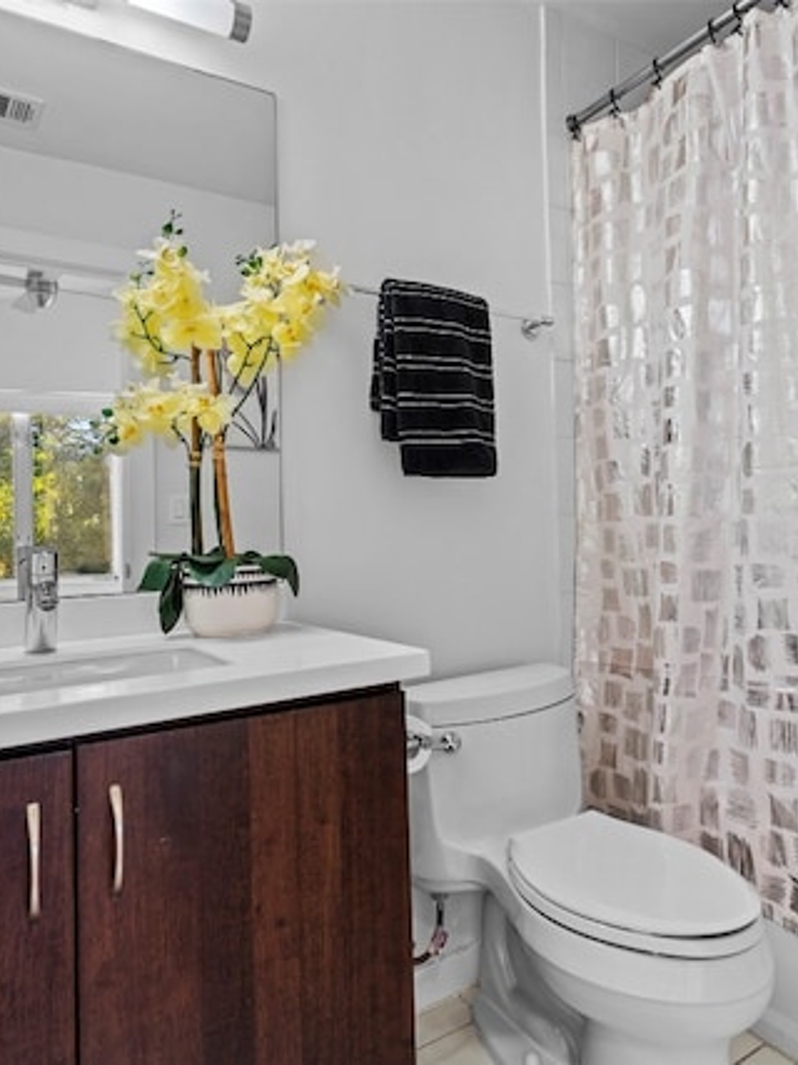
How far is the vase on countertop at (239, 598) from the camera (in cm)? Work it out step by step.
Endpoints: (183, 601), (284, 601)
True size ≈ 17.5 cm
Size in pixels = 284 - 183 = 101 px
Focal length ≈ 780 px
Distance from the camera = focal length · true size / size in pixels = 780 · 17.5 / 101 = 135.1 cm
